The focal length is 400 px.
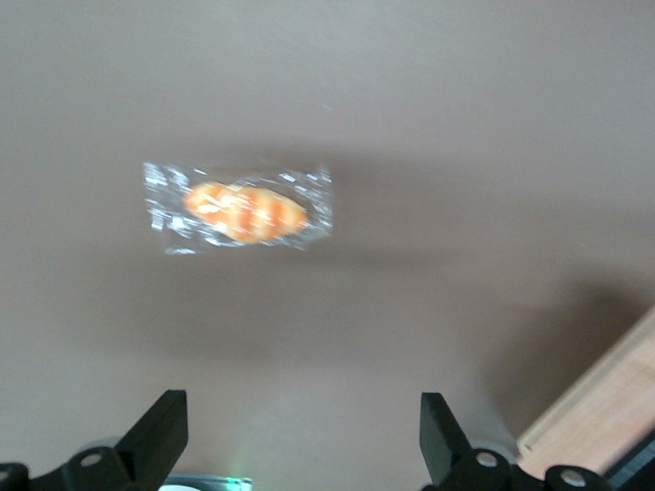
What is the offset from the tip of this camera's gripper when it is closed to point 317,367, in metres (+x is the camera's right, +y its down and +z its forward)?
(-0.005, 0.109, 0.385)

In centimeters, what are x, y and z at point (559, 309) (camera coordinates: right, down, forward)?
(30.6, 7.8, 52.8)

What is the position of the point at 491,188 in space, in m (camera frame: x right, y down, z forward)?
(0.187, -0.072, 0.459)

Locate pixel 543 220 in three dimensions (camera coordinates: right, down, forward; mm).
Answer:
(258, -37, 477)

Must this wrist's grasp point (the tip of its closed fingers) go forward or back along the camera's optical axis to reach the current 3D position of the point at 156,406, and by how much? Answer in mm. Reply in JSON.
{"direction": "back", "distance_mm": 33}

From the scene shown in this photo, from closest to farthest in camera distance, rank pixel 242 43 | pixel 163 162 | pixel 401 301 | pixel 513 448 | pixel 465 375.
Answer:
pixel 242 43 < pixel 163 162 < pixel 401 301 < pixel 465 375 < pixel 513 448

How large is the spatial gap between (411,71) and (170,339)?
0.434 meters

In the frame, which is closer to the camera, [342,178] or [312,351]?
[342,178]

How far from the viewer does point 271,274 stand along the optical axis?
488 mm

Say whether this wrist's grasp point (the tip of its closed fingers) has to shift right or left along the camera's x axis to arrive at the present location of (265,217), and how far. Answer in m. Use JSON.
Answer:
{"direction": "left", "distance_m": 0.057}

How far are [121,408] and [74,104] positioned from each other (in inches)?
16.09

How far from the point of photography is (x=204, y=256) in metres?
0.472

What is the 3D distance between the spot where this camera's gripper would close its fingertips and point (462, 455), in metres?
0.073

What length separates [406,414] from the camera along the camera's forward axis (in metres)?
0.590

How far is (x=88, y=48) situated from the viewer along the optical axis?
38.6cm

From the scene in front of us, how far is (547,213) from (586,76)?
151mm

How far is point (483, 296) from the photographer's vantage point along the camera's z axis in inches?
20.29

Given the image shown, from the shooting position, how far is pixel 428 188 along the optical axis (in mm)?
456

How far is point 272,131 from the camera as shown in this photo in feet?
1.391

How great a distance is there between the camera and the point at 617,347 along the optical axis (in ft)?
1.798

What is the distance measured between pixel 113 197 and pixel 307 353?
1.004 ft

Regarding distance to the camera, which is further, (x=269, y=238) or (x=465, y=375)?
(x=465, y=375)

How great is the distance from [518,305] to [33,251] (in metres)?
0.605

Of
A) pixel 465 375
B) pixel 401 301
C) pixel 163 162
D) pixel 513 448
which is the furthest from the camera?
pixel 513 448

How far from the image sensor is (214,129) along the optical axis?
0.420 meters

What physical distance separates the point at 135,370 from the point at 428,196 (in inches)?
17.56

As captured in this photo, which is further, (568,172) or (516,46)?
(568,172)
